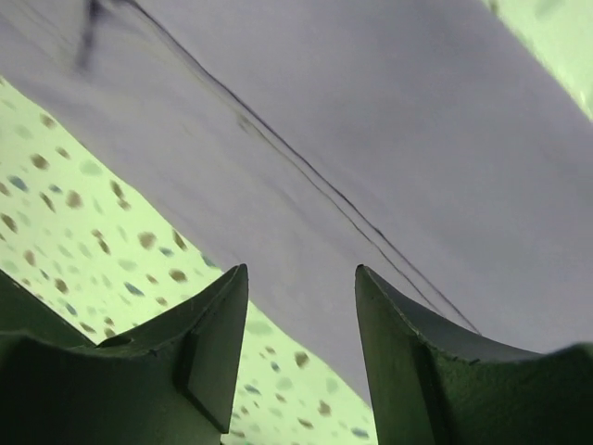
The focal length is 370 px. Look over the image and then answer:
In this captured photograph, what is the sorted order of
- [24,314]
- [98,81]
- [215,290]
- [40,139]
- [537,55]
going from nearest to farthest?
[215,290], [537,55], [98,81], [40,139], [24,314]

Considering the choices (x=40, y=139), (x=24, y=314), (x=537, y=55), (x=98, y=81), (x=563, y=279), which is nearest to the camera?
(x=537, y=55)

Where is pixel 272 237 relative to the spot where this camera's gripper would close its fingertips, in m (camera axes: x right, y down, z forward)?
(-0.021, -0.011, 0.110)

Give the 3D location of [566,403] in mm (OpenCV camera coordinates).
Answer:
(26, 17, 35)

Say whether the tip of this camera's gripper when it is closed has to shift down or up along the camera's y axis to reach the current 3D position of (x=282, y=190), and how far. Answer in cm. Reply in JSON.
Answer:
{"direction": "up", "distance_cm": 4.2}

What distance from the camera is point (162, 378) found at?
2.39 inches

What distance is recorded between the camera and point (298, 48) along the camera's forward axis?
0.19 metres

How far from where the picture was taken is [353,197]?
0.23m

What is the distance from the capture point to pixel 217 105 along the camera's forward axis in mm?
223

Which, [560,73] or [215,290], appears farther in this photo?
[560,73]

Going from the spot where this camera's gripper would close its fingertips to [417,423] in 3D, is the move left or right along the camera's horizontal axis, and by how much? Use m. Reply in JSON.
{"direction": "right", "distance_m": 0.023}

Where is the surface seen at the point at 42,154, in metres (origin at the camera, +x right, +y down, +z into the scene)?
(-0.210, -0.059, 0.289)

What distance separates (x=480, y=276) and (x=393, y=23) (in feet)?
0.50

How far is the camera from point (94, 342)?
1.329 ft

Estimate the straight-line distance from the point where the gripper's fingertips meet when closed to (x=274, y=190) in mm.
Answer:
101

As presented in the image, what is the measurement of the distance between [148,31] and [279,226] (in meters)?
0.14

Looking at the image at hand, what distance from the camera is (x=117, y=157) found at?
0.874 ft

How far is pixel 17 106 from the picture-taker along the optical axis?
10.74 inches

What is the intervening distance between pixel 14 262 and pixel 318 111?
36.9 cm

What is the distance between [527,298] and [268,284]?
17.6cm

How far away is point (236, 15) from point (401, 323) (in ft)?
0.60

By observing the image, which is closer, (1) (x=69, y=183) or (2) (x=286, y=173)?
(2) (x=286, y=173)

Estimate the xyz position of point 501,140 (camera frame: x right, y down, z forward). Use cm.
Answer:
(10.1, -4.5, 18.5)

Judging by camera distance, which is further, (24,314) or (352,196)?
(24,314)

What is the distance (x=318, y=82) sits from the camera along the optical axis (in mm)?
198

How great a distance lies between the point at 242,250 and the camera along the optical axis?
27.3 cm

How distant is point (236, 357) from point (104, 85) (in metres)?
0.21
